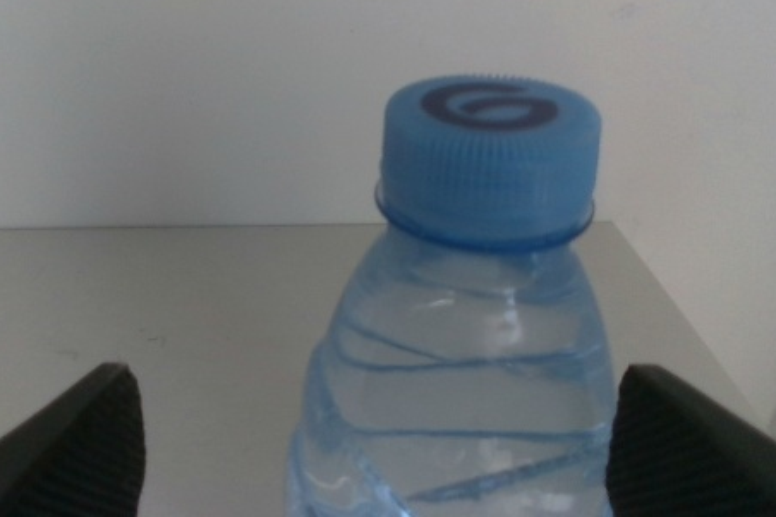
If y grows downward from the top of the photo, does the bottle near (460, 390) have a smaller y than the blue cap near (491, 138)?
no
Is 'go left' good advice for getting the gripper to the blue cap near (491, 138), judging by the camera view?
no
